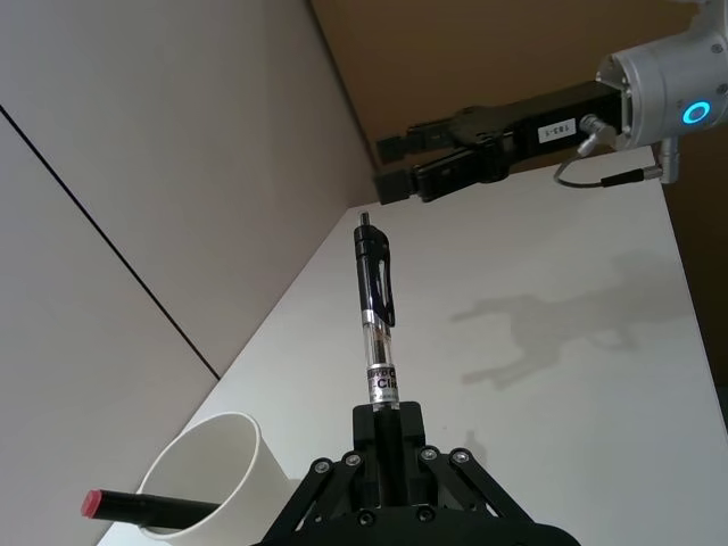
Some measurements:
- hey which is further back, the pen near <375, 313> or pixel <245, 193>
= pixel <245, 193>
- quick check: the cup near <223, 472> or pixel <516, 257> closer to cam?
= cup near <223, 472>
- How far away does pixel <0, 127> sit from the point where this was shot? Measure in cm. Roughly is fine.
= 38
- What is the distance between the camera and pixel <228, 509>? Measure in cm. Roughly is fine.
= 24
- For this image, is the camera closer to pixel <82, 383> or not, when compared with pixel <399, 66>?
= Yes
- Tell me how far into the scene pixel <309, 139> sits, measured from the camera. Measure in cm. Roughly is fine.
= 75
